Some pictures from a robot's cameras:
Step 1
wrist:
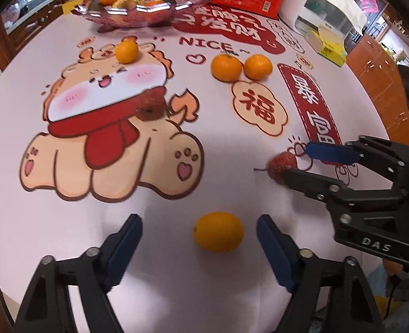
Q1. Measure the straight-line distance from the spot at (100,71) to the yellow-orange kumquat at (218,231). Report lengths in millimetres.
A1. 235

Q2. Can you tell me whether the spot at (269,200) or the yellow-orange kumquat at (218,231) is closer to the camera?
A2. yellow-orange kumquat at (218,231)

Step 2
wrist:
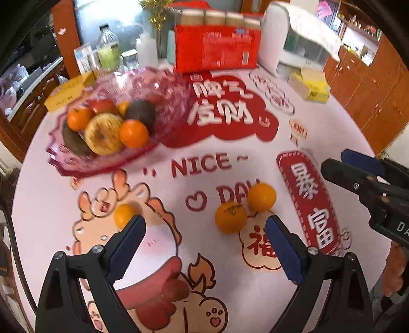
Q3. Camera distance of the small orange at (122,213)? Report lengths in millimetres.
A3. 168

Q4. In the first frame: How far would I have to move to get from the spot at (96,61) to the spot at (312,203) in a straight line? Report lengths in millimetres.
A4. 340

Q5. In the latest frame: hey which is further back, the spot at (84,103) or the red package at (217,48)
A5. red package at (217,48)

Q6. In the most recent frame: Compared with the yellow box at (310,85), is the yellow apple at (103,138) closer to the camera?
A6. Yes.

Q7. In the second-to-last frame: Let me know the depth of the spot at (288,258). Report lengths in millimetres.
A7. 66

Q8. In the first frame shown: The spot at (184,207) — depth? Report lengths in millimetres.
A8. 141

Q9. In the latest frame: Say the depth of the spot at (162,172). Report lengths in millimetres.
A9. 230

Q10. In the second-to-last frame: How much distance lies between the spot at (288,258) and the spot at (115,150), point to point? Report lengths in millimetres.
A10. 154

